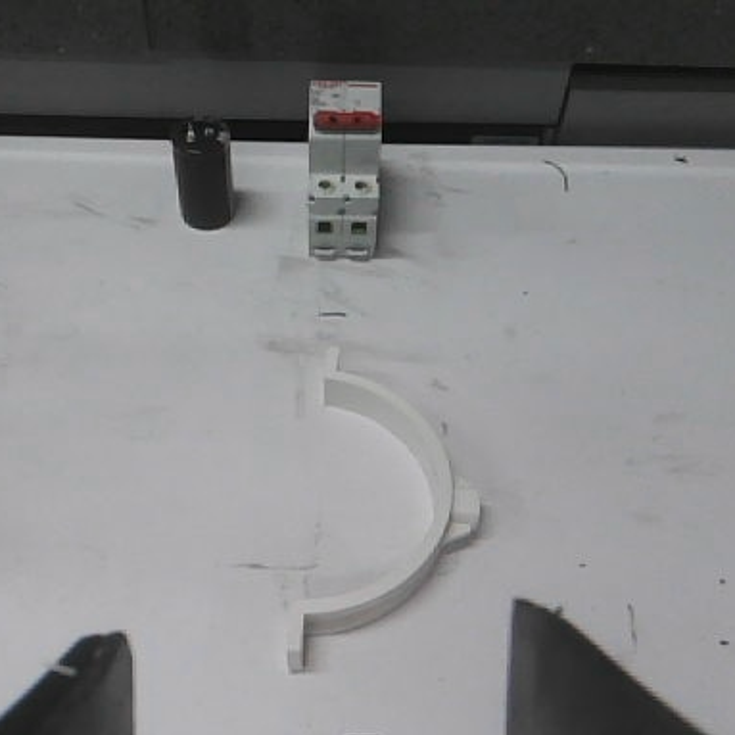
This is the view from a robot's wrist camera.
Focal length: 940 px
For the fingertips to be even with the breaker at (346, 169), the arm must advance 385 millimetres.
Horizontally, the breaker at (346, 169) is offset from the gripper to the right.
